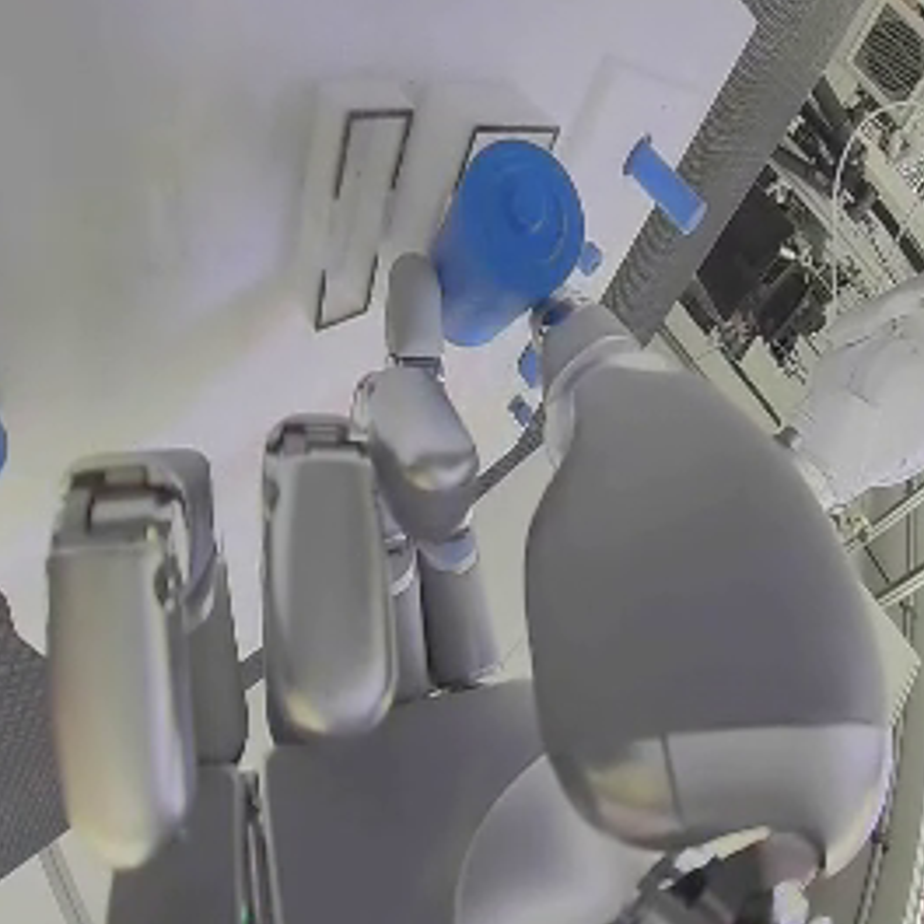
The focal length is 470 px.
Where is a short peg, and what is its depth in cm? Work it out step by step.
Pixel: (663, 190)
Endpoints: (630, 148), (698, 224)
Apparent span = √((698 - 630)² + (224 - 148)²) = 102 px
True span ≈ 4.6 cm
Distance = focal length · true span / apparent span = 470 · 4.6 / 102 = 21.2 cm
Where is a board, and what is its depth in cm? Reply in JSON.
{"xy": [369, 215], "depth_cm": 11.6}
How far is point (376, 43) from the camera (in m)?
0.095
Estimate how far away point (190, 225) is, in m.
0.090
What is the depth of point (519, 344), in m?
0.294
